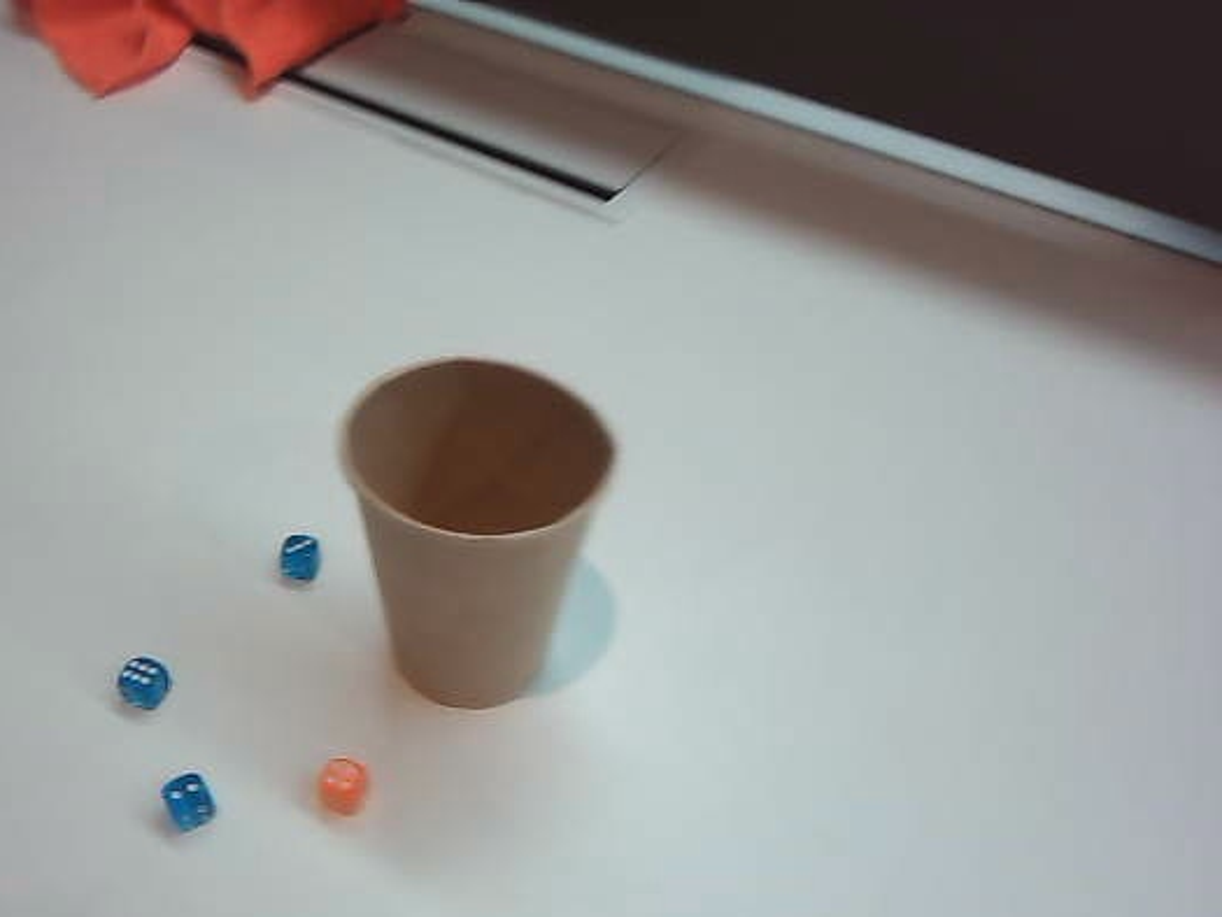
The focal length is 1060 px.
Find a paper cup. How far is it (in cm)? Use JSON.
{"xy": [473, 464], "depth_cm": 33.4}
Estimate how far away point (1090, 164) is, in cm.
52.5
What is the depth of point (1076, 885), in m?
0.308
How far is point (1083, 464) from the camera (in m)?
0.429
